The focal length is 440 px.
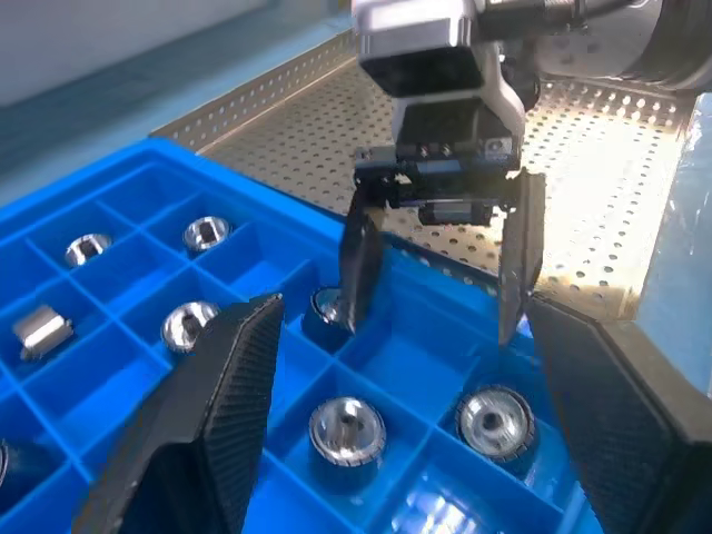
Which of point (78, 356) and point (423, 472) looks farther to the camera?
point (78, 356)

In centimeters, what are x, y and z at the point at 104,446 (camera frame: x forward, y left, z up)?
(18.8, 10.7, -7.5)

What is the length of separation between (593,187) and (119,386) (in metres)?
0.38

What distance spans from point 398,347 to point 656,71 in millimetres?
198

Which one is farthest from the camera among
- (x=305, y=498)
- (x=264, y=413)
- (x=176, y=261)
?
(x=176, y=261)

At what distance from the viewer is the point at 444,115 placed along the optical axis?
18.1cm

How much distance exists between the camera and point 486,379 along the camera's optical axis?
0.21 metres

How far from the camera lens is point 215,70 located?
0.56 metres

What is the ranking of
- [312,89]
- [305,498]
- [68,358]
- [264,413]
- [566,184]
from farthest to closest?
[312,89]
[566,184]
[68,358]
[305,498]
[264,413]

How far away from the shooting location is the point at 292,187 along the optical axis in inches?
14.91

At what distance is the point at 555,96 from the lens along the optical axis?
482 mm

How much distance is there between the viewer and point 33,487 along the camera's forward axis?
19.1cm

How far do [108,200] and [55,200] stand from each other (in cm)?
3.2

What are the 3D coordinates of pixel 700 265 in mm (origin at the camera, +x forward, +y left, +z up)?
(294, -241, 7)

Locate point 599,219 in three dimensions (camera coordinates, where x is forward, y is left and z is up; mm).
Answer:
(330, -190, 42)

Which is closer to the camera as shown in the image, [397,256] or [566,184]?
[397,256]

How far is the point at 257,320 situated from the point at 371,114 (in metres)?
0.43

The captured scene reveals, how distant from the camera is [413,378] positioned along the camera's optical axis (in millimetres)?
223

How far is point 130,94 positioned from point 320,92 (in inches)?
9.08

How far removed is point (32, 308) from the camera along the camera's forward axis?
0.24 metres

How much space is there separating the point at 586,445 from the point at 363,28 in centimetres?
14.4

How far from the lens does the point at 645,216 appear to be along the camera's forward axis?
1.076 ft
